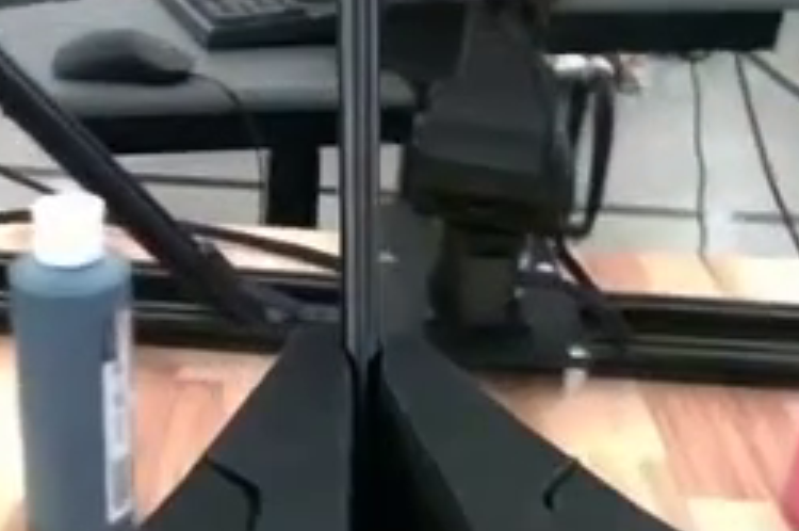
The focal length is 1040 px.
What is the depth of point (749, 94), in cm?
398.4
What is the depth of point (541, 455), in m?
0.077
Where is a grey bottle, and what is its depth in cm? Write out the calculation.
Location: (71, 279)
Edge pixels: (22, 378), (130, 375)
Span in pixels = sqrt((130 - 22)**2 + (378 - 375)**2) = 108 px
Actual span ~ 4.4 cm
Depth = focal length * actual span / span in pixels = 1040 * 4.4 / 108 = 42.4 cm
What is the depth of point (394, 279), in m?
0.650
